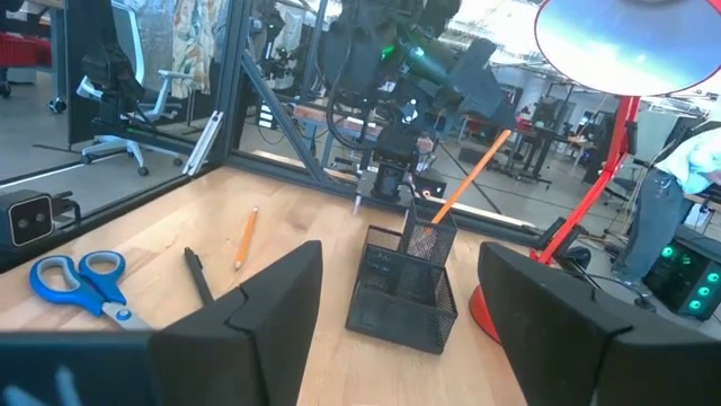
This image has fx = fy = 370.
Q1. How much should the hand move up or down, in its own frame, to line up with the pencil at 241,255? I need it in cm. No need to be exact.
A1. 17 cm down

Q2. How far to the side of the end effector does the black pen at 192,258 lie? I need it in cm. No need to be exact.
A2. 21 cm to the left

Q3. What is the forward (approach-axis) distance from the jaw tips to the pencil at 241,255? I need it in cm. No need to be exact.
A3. 32 cm

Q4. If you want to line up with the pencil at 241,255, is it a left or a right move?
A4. left

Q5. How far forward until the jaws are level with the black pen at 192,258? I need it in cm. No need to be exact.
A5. 28 cm

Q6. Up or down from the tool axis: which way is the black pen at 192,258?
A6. down

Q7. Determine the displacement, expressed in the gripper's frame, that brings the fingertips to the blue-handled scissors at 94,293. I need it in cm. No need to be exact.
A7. 26 cm to the left, 14 cm down, 19 cm forward

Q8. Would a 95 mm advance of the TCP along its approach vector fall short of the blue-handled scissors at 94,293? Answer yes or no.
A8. yes

